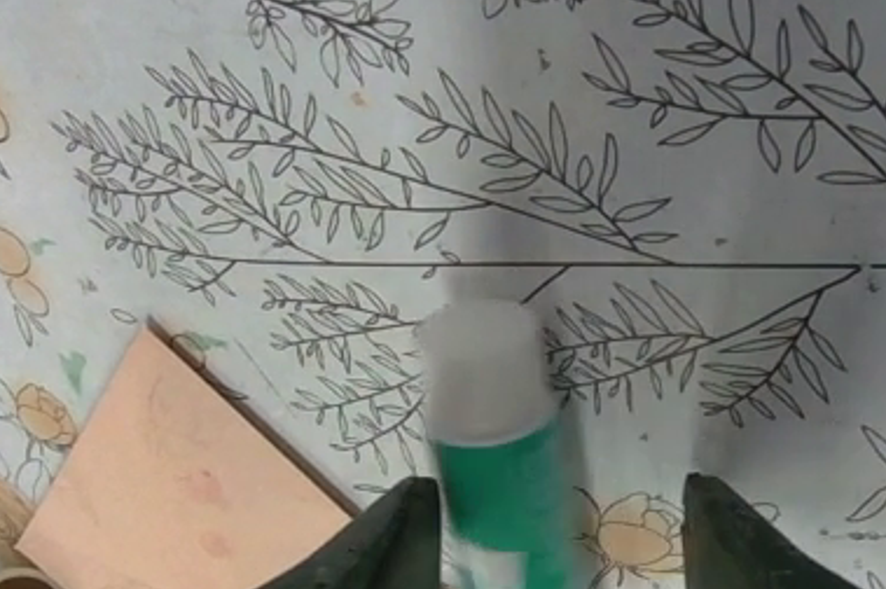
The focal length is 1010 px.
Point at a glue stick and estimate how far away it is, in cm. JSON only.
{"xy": [489, 405], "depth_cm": 14.4}
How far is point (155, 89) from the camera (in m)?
0.155
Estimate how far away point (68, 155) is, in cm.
17.1
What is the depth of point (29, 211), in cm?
18.5
